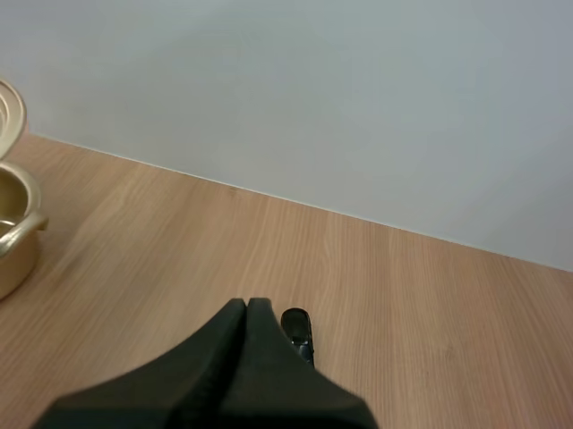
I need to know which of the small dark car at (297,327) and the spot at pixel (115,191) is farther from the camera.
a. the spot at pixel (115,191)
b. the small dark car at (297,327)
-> a. the spot at pixel (115,191)
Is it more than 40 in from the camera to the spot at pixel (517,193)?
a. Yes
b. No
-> b. No
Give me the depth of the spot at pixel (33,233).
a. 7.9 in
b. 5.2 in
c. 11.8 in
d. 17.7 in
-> c. 11.8 in
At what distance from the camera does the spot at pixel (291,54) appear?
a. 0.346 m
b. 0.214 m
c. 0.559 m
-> a. 0.346 m
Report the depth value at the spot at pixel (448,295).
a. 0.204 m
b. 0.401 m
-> b. 0.401 m
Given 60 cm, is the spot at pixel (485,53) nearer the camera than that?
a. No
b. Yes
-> b. Yes
